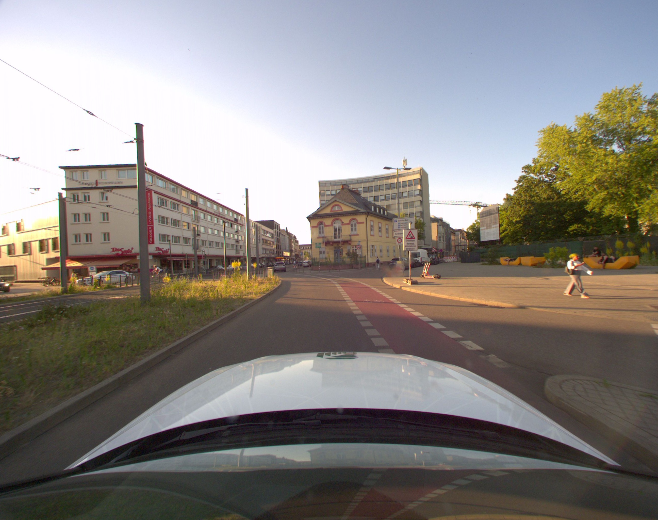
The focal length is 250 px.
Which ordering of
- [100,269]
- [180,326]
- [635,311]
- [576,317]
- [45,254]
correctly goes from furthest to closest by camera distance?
[45,254], [100,269], [635,311], [576,317], [180,326]

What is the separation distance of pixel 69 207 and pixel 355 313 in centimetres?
4696

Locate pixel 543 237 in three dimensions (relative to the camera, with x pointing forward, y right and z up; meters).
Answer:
(43.07, 36.69, 3.69)

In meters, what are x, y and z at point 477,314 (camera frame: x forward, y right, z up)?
(7.05, 4.12, -1.58)

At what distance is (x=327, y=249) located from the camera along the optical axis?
138ft

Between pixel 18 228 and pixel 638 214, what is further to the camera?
pixel 18 228

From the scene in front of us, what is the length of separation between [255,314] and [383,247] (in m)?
40.4

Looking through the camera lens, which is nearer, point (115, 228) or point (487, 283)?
point (487, 283)

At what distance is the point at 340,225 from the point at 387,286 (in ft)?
89.5

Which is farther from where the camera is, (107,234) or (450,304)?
(107,234)

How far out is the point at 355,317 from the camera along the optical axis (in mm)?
7007

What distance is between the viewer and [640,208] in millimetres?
29476

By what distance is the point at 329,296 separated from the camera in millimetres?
11037

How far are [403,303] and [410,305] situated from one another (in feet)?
1.53

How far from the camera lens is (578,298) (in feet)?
28.8

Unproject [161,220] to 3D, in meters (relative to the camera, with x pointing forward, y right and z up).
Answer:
(38.97, -27.32, 5.98)

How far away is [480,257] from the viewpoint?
38.0 metres

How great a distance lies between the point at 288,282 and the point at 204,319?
455 inches

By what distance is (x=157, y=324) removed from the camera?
5.28m

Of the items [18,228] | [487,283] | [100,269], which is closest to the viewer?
[487,283]

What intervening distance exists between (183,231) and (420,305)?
153 ft

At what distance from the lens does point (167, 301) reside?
9.19 metres

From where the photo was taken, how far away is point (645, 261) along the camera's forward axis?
19716 millimetres
